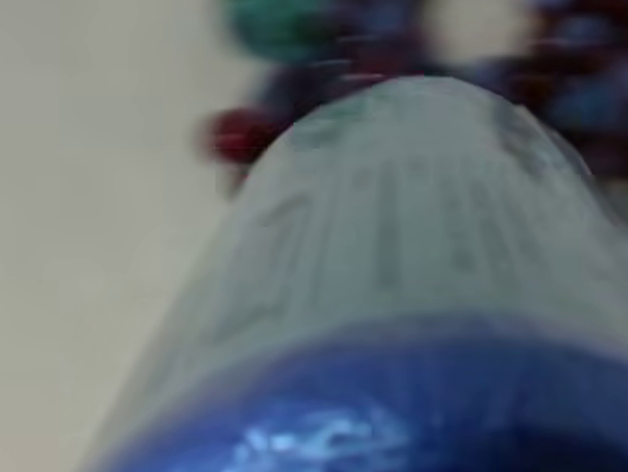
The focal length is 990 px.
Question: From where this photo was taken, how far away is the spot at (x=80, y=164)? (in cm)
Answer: 32.2

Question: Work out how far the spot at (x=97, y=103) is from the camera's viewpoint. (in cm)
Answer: 32.2

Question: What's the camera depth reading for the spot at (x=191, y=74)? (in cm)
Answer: 31.9

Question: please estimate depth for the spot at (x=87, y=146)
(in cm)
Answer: 32.2

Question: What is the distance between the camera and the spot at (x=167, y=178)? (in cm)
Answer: 32.3

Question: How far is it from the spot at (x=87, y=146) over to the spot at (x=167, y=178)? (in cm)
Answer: 2.7

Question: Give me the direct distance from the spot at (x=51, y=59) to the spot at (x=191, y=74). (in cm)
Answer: 4.4

